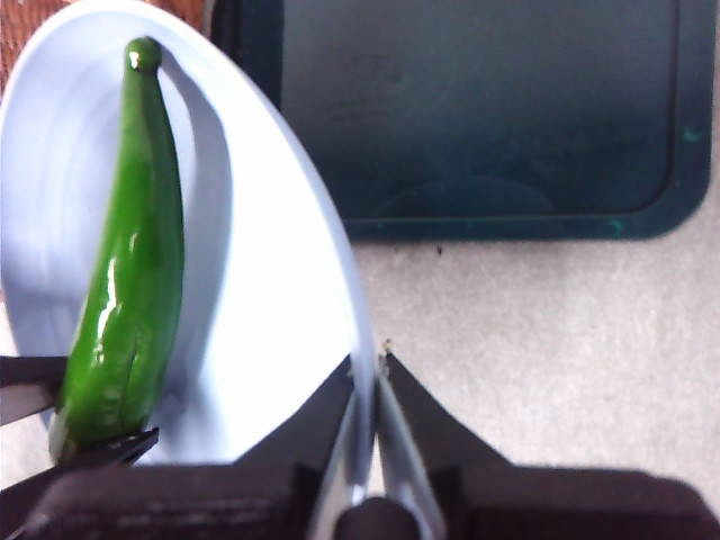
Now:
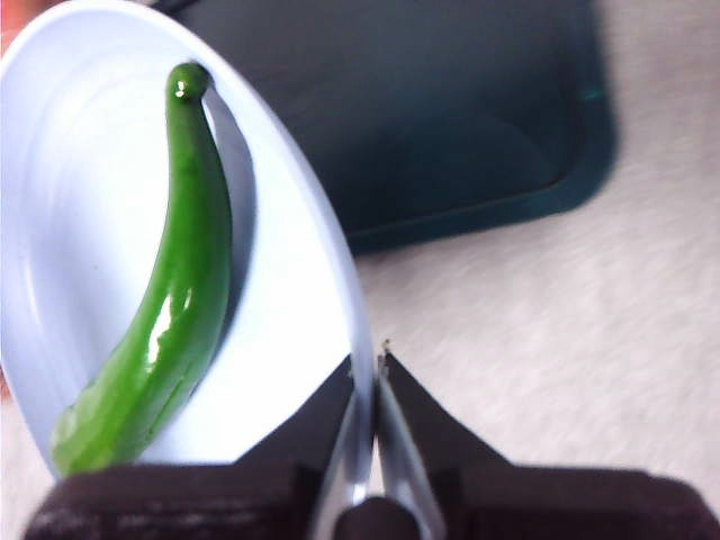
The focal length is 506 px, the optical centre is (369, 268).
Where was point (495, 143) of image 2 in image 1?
[588, 160]
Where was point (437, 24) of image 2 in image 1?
[555, 38]
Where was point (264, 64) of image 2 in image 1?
[370, 39]
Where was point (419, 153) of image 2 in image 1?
[508, 155]
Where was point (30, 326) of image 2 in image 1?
hidden
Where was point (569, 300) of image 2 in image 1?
[625, 323]
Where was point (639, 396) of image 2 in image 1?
[672, 425]
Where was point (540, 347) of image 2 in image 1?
[585, 361]
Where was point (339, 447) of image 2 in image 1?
on the gripper
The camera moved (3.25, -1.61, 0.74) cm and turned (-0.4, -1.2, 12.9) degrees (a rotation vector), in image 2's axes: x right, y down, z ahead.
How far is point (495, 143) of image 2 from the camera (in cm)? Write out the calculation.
Match in image 1: (588, 160)
Lens distortion: small
Without the rotation = (588, 160) rotated by (0.4, 1.2, -12.9) degrees = (571, 107)
Parallax in x = 571 - 495 = 76 px
Pixels from centre = 571 - 369 = 202 px
Depth = (focal length · move right - pixels from centre · move ahead) / parallax = (506 · 3.25 - 202 · 0.74) / 76 = (1644.5 - 149.48) / 76 = 1495.02 / 76 = 19.7 cm
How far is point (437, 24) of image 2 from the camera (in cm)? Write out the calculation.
Match in image 1: (555, 38)
Lens distortion: small
Without the rotation = (555, 38) rotated by (0.4, 1.2, -12.9) degrees = (510, -5)
Parallax in x = 510 - 437 = 73 px
Pixels from centre = 510 - 369 = 141 px
Depth = (focal length · move right - pixels from centre · move ahead) / parallax = (506 · 3.25 - 141 · 0.74) / 73 = (1644.5 - 104.34) / 73 = 1540.16 / 73 = 21.1 cm
